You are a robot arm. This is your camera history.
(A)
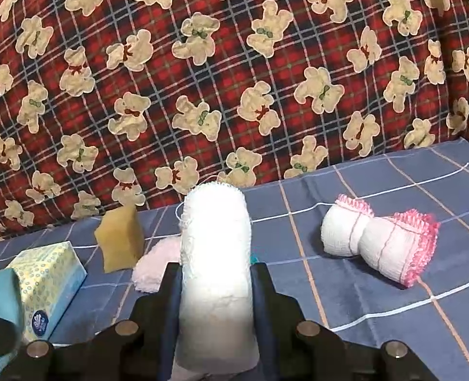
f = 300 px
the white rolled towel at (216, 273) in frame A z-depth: 11 centimetres
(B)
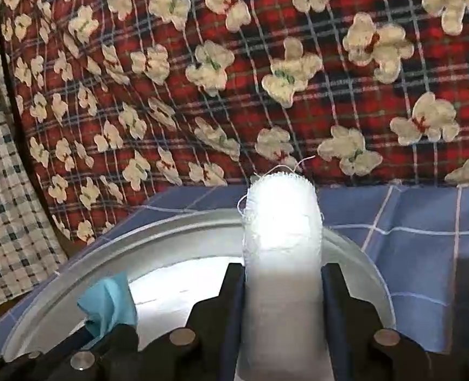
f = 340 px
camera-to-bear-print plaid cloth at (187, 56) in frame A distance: 39 centimetres
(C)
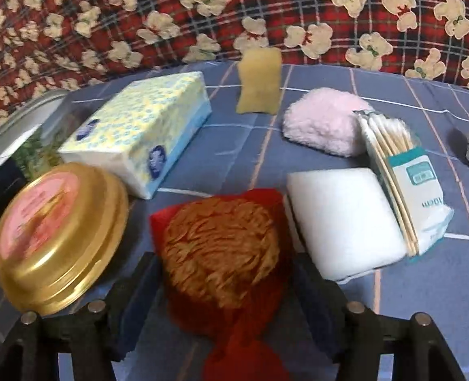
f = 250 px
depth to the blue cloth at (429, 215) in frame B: 30 centimetres
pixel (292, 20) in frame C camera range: 30 centimetres
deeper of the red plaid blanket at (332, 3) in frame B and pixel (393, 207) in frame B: pixel (393, 207) in frame B
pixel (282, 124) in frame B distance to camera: 41 centimetres
